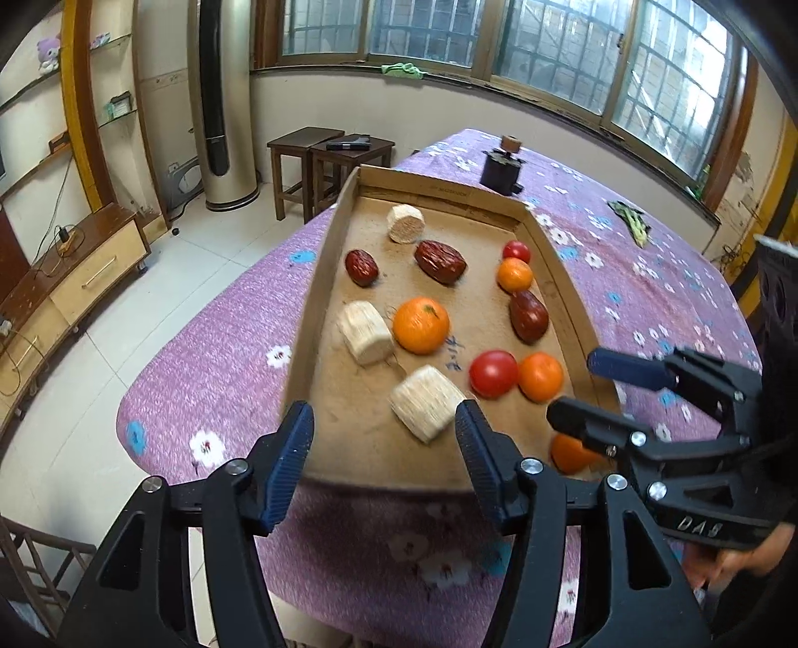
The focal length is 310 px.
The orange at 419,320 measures 3.4 cm across.
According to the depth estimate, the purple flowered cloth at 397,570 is 11.7 cm from the camera.
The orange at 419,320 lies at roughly 17.9 cm from the camera.
